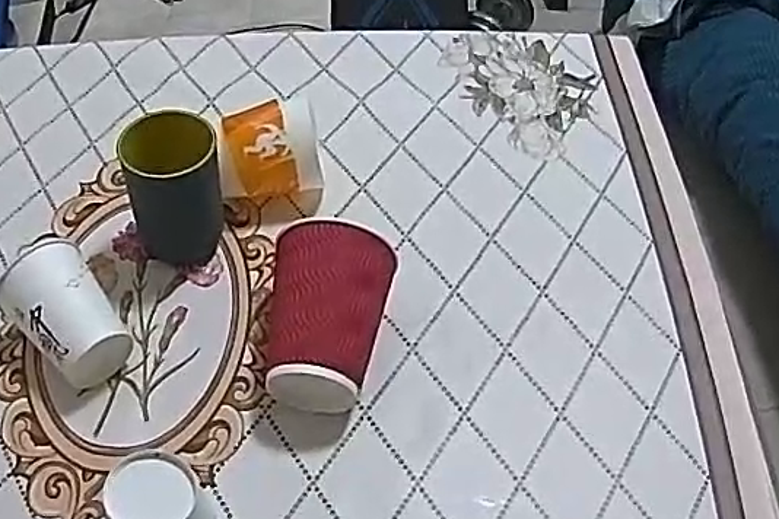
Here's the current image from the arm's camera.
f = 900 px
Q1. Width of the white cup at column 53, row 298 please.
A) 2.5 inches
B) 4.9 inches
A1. A

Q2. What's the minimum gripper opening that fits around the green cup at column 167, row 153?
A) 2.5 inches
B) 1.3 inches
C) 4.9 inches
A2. A

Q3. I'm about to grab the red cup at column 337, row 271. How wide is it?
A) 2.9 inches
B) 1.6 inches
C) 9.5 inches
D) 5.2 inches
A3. A

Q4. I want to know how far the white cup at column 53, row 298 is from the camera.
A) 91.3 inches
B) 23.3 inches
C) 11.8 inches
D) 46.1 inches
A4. B

